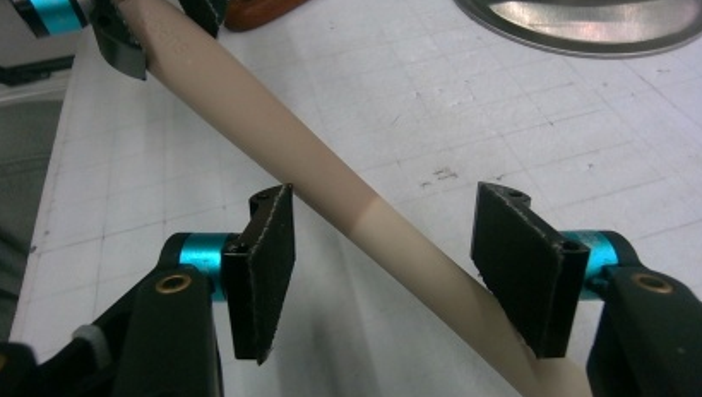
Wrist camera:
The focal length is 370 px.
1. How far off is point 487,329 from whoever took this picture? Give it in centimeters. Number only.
7.7
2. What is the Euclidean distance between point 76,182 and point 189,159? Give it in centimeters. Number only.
4.9
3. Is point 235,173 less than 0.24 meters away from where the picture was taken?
Yes
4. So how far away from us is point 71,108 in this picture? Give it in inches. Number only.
7.2
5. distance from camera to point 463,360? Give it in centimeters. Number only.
11.2
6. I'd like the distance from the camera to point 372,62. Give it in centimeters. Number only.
19.1
